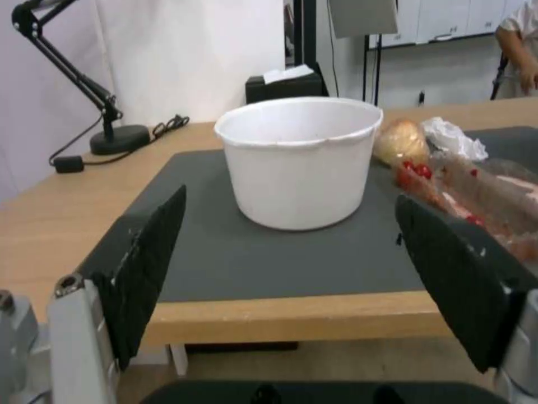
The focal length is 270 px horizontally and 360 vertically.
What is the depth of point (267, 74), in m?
0.766
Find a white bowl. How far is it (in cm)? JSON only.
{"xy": [300, 163], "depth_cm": 31.5}
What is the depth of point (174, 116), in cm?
89.5
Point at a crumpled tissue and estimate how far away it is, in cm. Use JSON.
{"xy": [451, 137], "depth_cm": 53.2}
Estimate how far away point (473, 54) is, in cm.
287.1
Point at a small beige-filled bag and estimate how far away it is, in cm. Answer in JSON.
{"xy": [399, 140], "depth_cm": 47.0}
